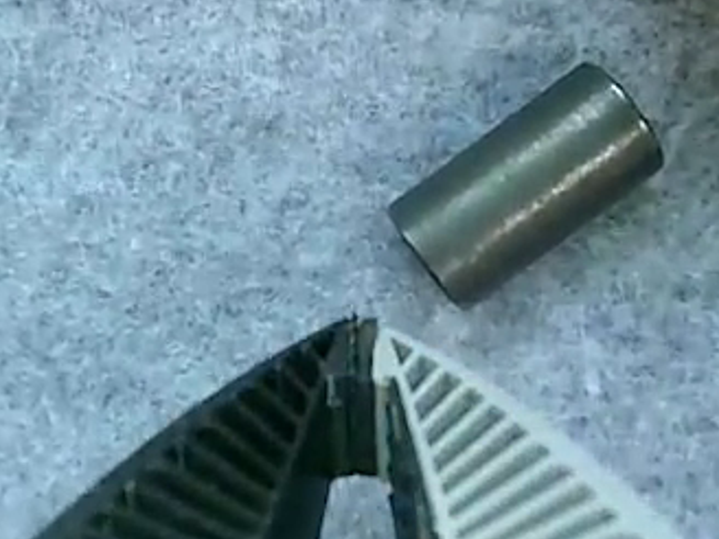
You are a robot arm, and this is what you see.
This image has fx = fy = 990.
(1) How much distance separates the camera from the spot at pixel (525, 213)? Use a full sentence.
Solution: The picture puts the spot at pixel (525, 213) at a depth of 12.3 cm.
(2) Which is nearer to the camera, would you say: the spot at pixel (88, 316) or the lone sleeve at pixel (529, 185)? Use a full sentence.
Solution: Comparing the spot at pixel (88, 316) with the lone sleeve at pixel (529, 185), the nearer to the camera is the lone sleeve at pixel (529, 185).
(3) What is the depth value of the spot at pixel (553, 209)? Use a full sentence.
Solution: The depth of the spot at pixel (553, 209) is 12.3 cm.
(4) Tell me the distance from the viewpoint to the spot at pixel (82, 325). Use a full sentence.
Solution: Seen from the camera, the spot at pixel (82, 325) lies at a depth of 14.3 cm.
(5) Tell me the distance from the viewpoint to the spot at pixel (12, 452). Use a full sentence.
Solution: The distance between the lens and the spot at pixel (12, 452) is 14.5 cm.
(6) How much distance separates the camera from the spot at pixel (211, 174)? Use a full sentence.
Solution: In camera coordinates, the spot at pixel (211, 174) has a depth of 14.1 cm.
